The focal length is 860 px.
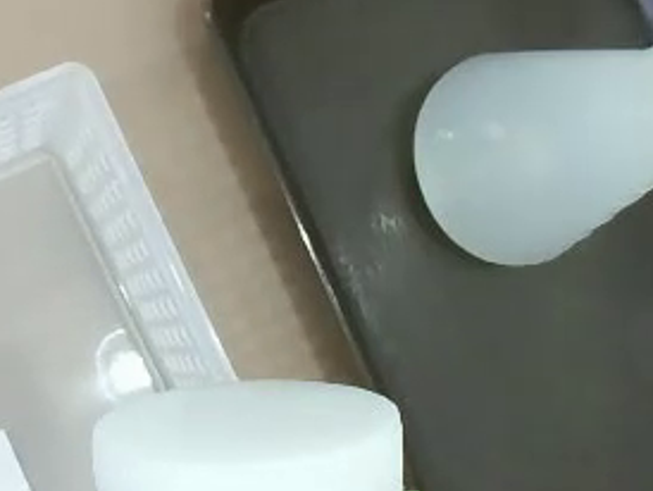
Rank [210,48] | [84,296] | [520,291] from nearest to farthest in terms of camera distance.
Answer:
[84,296] → [210,48] → [520,291]

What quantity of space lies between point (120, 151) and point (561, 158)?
16.8 cm

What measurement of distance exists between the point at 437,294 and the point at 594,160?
0.12 metres

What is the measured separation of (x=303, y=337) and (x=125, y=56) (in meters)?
0.15

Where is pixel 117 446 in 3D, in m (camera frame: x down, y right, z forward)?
(0.031, -0.032, 0.129)

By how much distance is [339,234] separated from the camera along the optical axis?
39.8 cm

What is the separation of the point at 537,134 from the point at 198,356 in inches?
6.24

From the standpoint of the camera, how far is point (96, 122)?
0.29 metres

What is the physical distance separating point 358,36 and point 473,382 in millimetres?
177

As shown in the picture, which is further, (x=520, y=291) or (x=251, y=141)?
(x=520, y=291)

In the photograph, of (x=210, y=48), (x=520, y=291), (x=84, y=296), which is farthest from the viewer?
(x=520, y=291)

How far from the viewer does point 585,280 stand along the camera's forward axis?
0.45m

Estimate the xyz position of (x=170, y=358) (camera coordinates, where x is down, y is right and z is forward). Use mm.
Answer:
(45, -63, 342)

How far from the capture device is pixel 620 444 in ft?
1.48

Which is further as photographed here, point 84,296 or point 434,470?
point 434,470

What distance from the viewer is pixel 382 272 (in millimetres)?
405

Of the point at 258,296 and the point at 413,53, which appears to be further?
the point at 413,53

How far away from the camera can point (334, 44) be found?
40.7cm

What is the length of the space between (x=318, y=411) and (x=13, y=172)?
0.826ft

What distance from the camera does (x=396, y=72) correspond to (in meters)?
0.42

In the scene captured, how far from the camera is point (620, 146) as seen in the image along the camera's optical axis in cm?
30.4

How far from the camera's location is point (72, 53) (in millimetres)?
365

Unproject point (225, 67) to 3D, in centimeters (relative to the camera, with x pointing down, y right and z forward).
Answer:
(-7.7, -4.3, 36.9)
